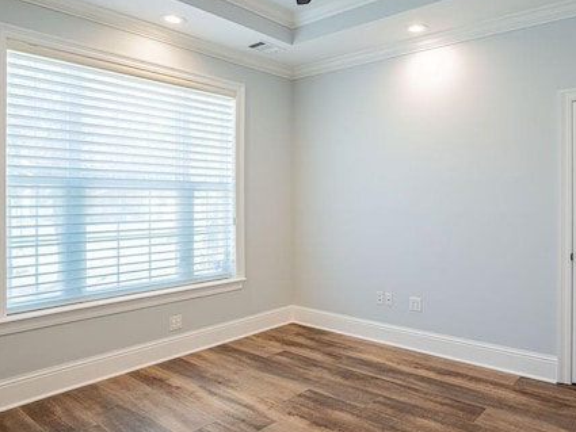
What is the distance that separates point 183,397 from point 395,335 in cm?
187

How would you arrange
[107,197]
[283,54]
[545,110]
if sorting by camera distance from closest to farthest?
[545,110], [107,197], [283,54]

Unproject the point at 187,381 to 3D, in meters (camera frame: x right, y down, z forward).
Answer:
(-0.72, 1.21, 3.52)

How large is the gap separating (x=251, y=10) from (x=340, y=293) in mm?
2750

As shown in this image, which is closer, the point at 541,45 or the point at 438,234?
the point at 541,45

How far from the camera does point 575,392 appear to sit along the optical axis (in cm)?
294

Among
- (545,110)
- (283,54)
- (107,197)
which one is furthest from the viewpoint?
(283,54)

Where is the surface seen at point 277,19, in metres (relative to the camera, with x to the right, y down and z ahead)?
(-0.09, -1.74, 3.95)

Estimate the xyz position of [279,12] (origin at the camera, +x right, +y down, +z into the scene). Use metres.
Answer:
(-0.06, -1.79, 3.92)

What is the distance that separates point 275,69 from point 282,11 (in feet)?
2.71

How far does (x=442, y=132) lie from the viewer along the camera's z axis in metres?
3.67

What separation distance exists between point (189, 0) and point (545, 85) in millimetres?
2690

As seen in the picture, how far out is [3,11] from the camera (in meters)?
3.08

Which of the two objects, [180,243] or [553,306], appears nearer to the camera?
[553,306]

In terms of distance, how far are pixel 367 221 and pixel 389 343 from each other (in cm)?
114

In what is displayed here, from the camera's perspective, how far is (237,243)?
449cm

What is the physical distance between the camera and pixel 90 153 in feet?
11.6

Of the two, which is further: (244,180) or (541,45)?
(244,180)

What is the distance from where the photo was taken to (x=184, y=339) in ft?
13.5

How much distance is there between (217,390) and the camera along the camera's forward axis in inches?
131

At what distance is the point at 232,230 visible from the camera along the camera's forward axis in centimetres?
448

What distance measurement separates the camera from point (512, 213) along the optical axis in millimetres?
3280

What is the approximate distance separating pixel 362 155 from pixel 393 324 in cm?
161
